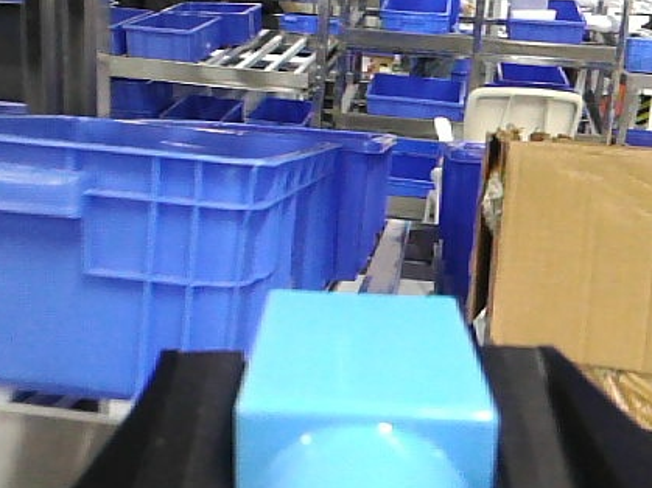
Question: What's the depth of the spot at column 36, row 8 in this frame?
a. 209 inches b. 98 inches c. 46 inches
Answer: c

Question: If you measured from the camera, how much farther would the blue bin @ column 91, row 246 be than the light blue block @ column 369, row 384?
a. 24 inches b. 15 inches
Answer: b

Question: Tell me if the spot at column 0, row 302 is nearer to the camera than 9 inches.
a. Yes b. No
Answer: b

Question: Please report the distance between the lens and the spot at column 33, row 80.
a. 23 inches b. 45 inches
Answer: b

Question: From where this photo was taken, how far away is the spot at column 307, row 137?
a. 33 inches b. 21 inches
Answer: a

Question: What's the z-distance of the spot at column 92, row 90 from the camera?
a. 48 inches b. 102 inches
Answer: a

